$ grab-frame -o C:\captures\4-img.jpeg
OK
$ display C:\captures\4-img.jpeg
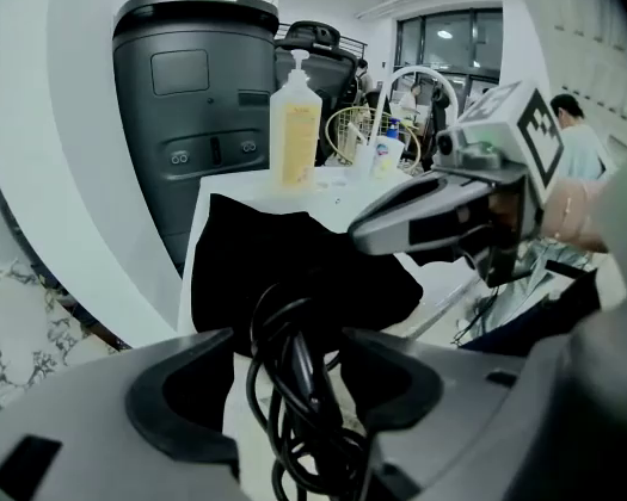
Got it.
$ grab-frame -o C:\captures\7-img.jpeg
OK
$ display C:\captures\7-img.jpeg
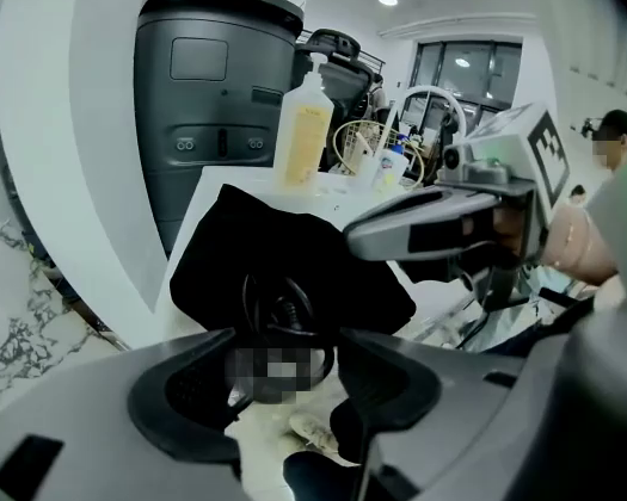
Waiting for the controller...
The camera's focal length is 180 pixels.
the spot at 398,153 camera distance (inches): 18.1
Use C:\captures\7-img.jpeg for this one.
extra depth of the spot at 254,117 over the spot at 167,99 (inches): 6.9
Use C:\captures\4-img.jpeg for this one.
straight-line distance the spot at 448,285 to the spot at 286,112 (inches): 16.0
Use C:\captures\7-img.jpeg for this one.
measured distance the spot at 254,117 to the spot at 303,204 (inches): 14.0
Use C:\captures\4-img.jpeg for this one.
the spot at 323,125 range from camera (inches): 36.5
